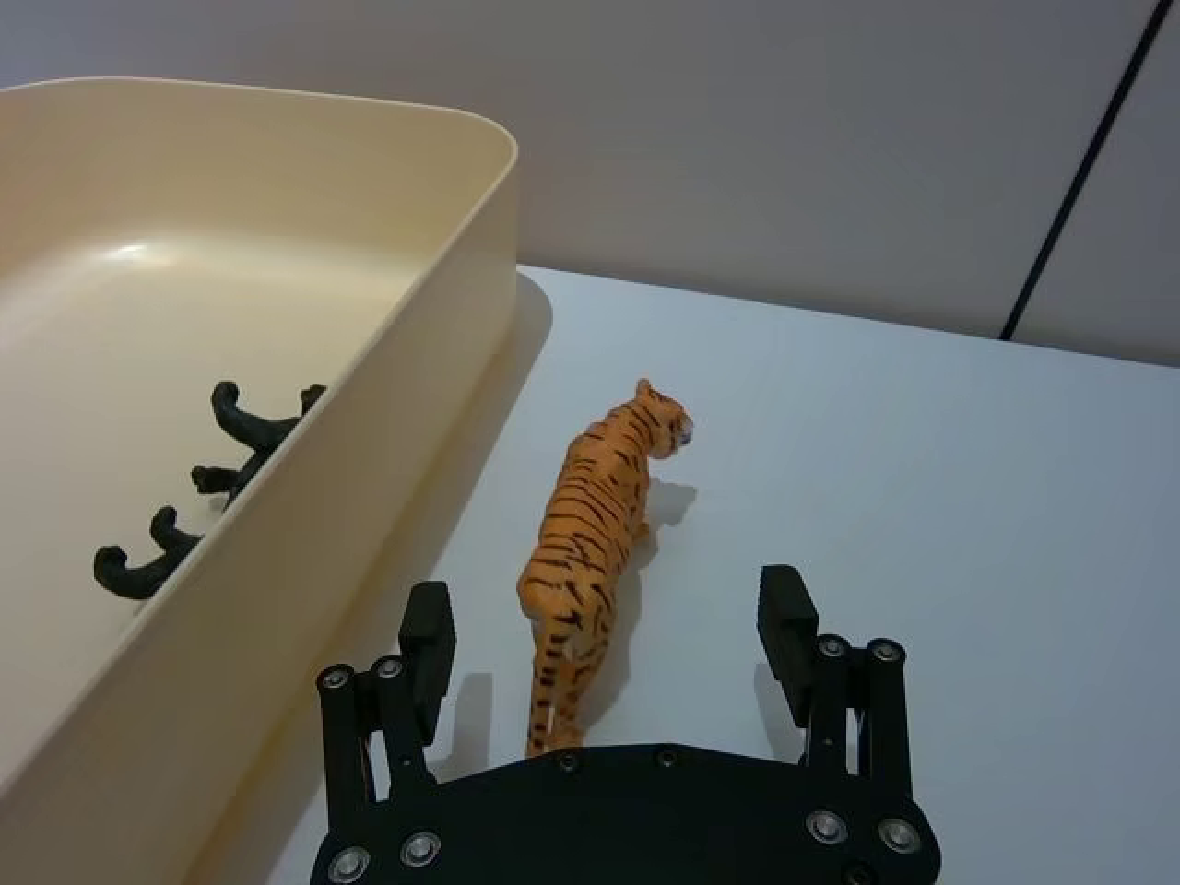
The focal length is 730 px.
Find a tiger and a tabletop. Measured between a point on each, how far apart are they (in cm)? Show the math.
Tiger: at (600, 507), depth: about 18.8 cm
Tabletop: at (959, 480), depth: about 26.5 cm
Offset in the image plane: about 13.3 cm
Depth offset = 26.5 - 18.8 = 7.7 cm
Distance = sqrt(offset in the image plane^2 + depth offset^2) = sqrt(13.3^2 + 7.7^2) = 15.4 cm
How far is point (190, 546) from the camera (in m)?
0.21
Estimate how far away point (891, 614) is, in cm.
22.4
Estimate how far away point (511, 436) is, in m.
0.28
